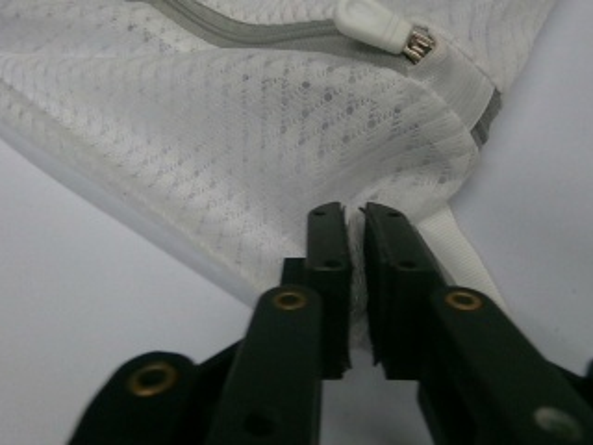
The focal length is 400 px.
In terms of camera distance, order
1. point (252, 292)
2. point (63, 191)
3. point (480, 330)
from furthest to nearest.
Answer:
point (63, 191) > point (252, 292) > point (480, 330)

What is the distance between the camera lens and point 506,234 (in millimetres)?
123

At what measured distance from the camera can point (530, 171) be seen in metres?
0.130

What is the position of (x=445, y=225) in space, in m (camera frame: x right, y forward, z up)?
(0.042, 0.110, -0.001)

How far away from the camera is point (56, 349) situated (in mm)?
127

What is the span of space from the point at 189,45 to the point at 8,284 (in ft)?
0.345

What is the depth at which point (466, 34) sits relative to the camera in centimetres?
13.9

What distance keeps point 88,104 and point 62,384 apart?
3.65 inches

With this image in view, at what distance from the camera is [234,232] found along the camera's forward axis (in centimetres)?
11.6

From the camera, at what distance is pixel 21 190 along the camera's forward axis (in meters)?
0.146

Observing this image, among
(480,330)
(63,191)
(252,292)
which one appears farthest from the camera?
(63,191)

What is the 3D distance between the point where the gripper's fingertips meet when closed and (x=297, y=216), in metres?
0.018

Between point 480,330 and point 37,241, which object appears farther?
point 37,241

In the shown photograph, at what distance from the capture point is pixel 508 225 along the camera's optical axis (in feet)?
0.407

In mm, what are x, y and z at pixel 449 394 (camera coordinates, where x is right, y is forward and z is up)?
(25, 63, -27)

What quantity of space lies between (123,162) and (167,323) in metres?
0.052

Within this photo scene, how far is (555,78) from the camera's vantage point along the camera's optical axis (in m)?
0.139

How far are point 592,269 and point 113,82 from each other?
0.554ft

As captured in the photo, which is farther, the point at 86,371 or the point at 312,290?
the point at 86,371

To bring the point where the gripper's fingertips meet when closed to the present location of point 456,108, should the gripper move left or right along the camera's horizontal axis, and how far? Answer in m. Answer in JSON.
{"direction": "right", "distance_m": 0.034}

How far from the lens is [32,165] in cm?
14.1

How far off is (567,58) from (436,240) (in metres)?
0.094

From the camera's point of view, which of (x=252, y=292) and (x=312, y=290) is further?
(x=252, y=292)

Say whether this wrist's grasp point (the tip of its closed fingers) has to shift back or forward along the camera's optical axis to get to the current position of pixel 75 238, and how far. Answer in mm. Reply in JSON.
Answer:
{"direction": "forward", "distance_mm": 28}

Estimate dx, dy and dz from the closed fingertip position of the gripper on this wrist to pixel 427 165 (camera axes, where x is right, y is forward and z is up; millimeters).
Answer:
(23, 4, 23)

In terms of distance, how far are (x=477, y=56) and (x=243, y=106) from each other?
82mm

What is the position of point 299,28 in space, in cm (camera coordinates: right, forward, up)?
(0.1, 15.5, 7.5)
